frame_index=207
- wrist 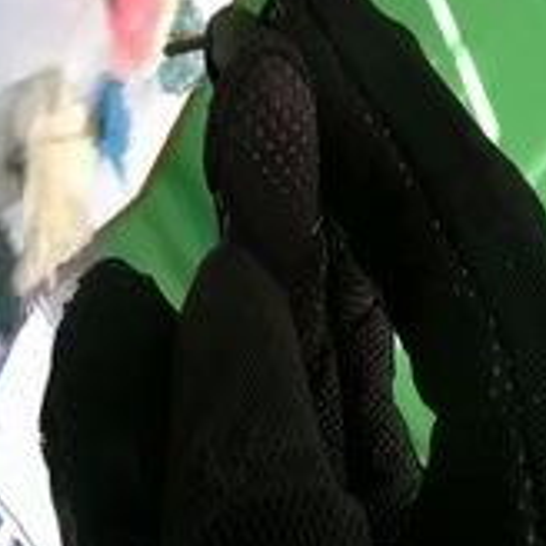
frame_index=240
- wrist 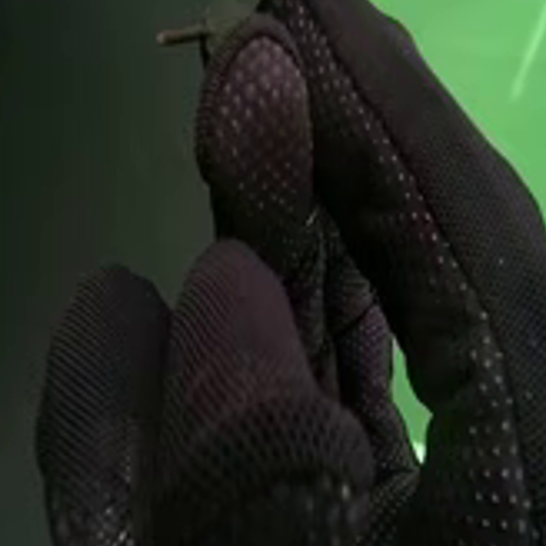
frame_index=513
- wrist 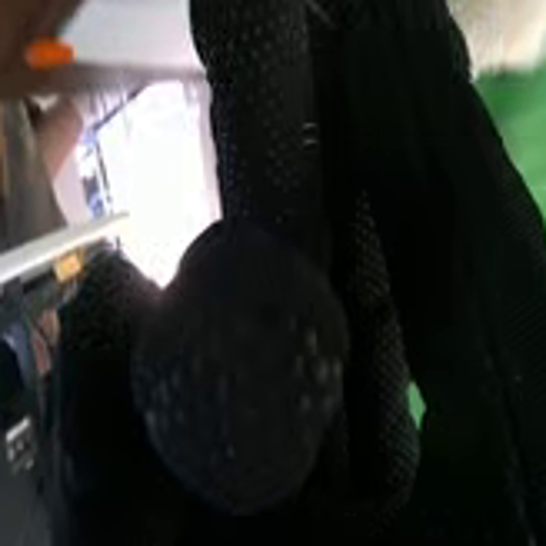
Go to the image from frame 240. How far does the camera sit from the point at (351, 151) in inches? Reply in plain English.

Somewhere near 2.7 inches.

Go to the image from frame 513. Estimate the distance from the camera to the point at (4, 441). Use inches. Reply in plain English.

The point at (4, 441) sits about 17.4 inches away.

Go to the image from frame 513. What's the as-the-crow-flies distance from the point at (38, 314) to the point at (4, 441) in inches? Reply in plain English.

The distance is about 3.5 inches.

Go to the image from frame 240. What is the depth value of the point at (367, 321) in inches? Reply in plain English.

About 4.2 inches.

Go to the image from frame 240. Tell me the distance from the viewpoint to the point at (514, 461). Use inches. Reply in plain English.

The camera is 2.1 inches from the point at (514, 461).

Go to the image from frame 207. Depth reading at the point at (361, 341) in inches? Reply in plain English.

Depth: 4.0 inches.

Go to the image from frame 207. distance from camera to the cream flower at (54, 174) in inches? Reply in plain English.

It's about 9.1 inches away.

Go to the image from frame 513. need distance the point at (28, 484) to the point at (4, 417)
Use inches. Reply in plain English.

About 2.0 inches.

